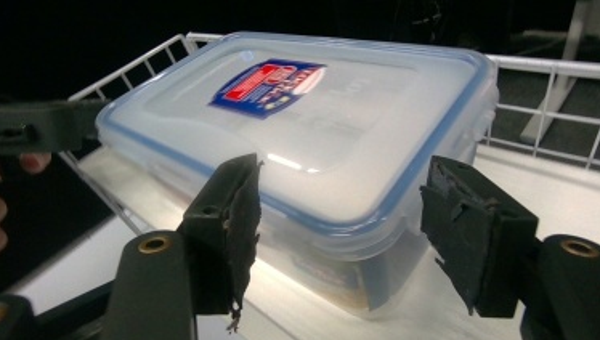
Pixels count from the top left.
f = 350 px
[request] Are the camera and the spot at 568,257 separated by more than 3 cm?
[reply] Yes.
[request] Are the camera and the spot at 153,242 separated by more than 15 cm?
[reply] No.
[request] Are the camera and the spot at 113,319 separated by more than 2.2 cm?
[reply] Yes.
